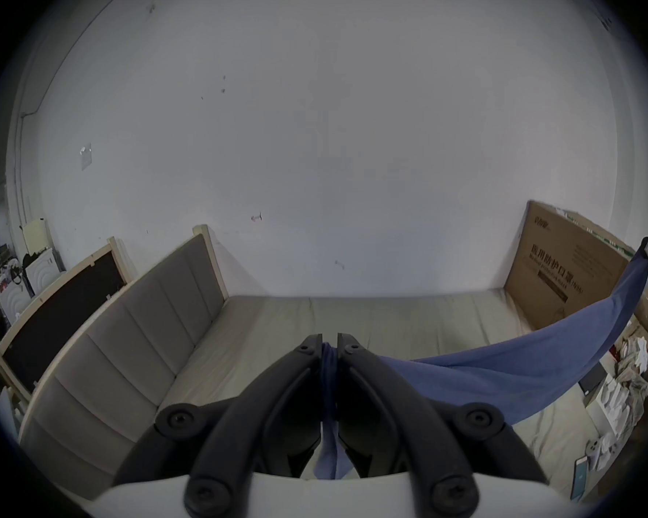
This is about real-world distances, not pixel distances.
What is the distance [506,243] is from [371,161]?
30.52 inches

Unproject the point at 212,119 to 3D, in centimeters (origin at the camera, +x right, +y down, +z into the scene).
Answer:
(-44.6, -54.6, 62.4)

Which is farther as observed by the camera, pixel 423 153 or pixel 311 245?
pixel 311 245

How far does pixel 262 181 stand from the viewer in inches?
29.19

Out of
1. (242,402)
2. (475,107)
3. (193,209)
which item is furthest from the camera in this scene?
(193,209)

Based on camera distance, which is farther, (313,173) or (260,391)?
(313,173)

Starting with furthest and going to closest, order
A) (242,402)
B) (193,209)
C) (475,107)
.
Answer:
(193,209)
(475,107)
(242,402)

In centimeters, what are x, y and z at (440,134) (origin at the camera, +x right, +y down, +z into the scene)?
(42.7, -45.5, 59.1)

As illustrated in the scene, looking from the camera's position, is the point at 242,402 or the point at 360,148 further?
the point at 360,148

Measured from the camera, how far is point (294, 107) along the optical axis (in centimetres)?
60.2

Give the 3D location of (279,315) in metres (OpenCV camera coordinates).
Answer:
(-0.190, 0.243, 0.855)

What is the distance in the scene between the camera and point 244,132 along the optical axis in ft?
2.140

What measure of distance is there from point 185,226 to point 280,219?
0.497m

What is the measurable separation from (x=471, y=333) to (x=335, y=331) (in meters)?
0.548

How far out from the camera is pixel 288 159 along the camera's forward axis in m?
0.696

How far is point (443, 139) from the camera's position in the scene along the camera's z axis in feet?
1.963

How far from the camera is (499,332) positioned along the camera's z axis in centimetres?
61.7

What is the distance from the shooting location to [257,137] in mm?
661

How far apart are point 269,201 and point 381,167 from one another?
1.450 ft

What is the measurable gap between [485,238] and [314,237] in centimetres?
77.9

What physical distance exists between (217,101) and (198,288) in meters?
0.763

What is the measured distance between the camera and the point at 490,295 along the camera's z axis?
823mm

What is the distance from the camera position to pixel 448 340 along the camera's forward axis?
650 mm
